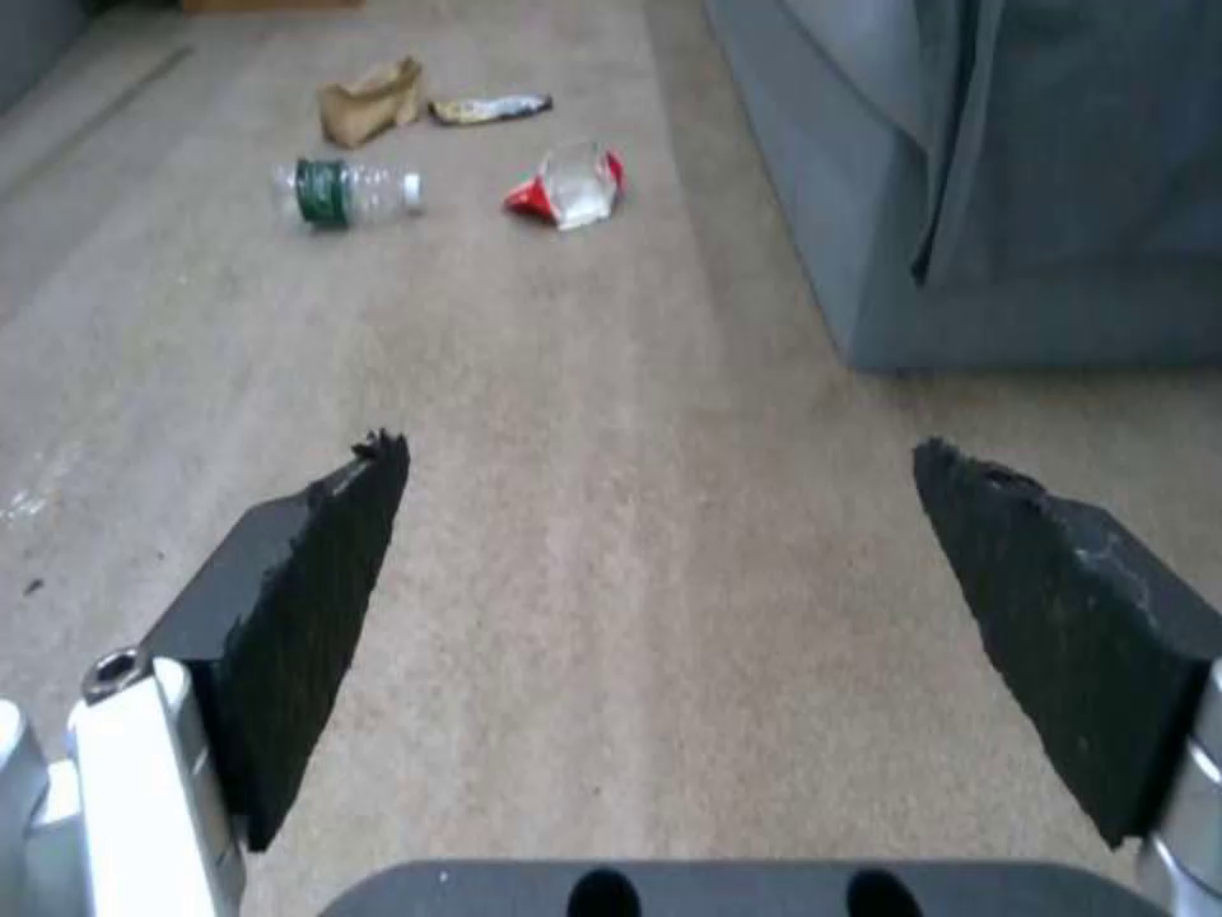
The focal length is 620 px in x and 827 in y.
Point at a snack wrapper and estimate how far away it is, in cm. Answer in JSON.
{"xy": [491, 107], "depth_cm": 101.9}
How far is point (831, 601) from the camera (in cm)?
44.1
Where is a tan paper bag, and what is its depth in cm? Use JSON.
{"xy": [369, 102], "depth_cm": 97.3}
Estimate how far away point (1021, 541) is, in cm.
9.5
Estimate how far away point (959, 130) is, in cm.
39.9
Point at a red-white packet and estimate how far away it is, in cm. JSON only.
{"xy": [569, 190], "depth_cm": 78.1}
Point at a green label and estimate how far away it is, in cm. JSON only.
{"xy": [344, 195], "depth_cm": 77.2}
